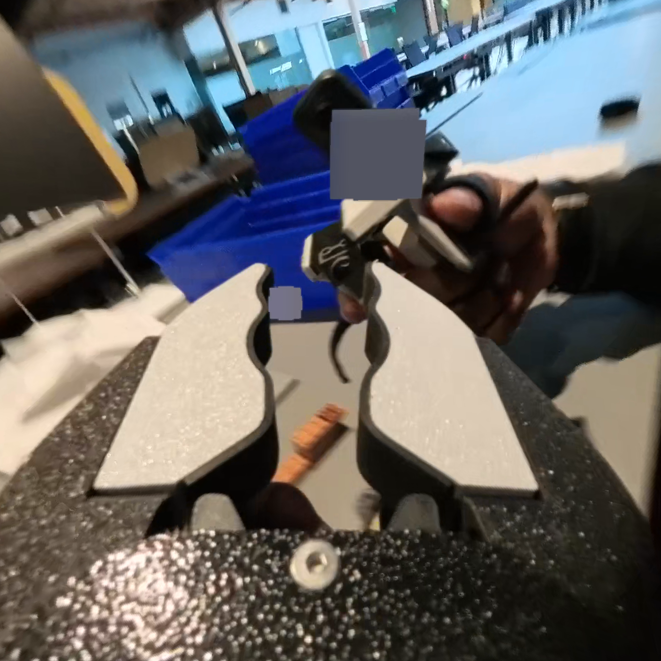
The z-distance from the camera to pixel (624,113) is 0.70 m.
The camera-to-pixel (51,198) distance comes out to 0.56 m.
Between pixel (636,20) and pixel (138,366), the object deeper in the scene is pixel (636,20).
